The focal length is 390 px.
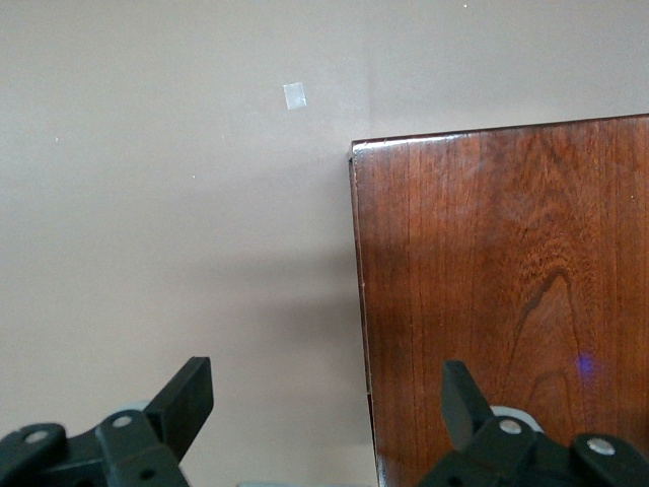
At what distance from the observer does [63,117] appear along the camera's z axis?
0.497 metres

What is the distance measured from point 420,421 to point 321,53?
0.419 m

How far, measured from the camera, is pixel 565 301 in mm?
316

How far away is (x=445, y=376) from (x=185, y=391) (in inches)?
3.62

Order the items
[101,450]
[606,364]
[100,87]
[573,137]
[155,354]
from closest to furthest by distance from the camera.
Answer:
1. [101,450]
2. [573,137]
3. [606,364]
4. [100,87]
5. [155,354]

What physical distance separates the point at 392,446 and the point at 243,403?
0.963 ft

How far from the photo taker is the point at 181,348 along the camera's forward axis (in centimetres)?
55.4

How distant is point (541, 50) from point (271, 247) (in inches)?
16.20

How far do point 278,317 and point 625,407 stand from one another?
386 mm

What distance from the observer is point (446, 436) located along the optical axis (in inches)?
13.35

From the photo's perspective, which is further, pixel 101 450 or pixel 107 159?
pixel 107 159

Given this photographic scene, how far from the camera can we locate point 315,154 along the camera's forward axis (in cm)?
49.9

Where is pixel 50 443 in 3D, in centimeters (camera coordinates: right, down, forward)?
(-7.2, 5.1, 10.1)

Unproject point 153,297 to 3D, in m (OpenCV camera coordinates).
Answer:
(-0.240, 0.069, 0.541)

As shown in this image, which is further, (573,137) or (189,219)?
(189,219)

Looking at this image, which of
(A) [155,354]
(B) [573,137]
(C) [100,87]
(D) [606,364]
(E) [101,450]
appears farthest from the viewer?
(A) [155,354]

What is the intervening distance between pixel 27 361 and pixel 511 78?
0.762m

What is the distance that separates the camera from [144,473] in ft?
0.279

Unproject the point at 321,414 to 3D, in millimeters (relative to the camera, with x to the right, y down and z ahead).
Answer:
(-8, 242, 569)

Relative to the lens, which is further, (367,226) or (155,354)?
(155,354)

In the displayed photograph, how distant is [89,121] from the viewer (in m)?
0.497

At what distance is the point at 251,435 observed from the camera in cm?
57.9

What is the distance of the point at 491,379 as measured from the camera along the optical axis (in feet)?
1.081
